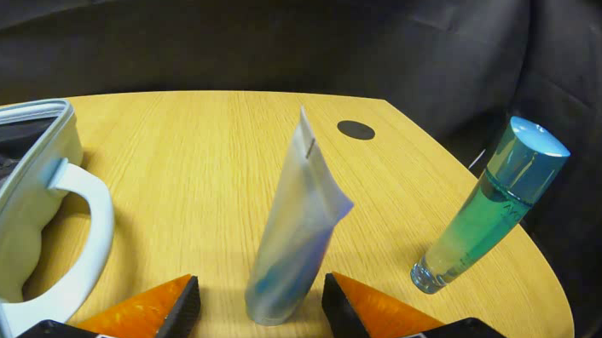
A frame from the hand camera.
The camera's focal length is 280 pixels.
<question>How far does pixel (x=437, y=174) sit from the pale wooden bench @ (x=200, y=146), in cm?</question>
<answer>Approx. 26.8 cm</answer>
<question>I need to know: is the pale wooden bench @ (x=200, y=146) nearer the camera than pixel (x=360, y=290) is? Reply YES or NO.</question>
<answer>NO</answer>
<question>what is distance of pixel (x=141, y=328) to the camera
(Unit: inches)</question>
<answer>Approx. 2.9 in</answer>
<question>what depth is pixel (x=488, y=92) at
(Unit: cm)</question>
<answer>Approx. 47.4 cm</answer>
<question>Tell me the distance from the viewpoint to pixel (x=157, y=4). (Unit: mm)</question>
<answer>Approx. 277 mm</answer>
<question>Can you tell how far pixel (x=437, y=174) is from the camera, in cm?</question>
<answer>Approx. 29.2 cm</answer>
